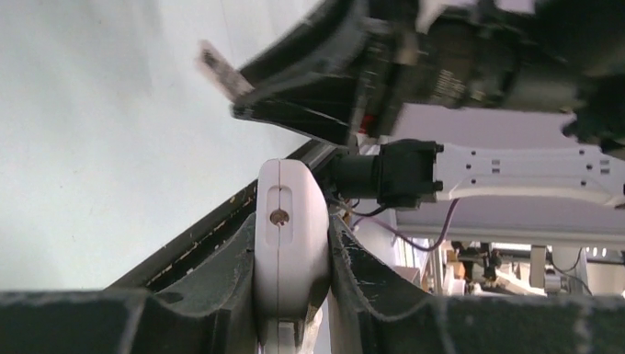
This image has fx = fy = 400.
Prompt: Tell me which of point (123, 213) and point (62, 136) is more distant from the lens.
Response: point (123, 213)

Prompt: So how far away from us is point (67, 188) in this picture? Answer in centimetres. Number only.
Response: 22.6

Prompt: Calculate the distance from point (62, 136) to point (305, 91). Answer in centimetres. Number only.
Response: 14.3

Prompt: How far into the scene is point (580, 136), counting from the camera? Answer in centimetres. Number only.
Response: 24.1

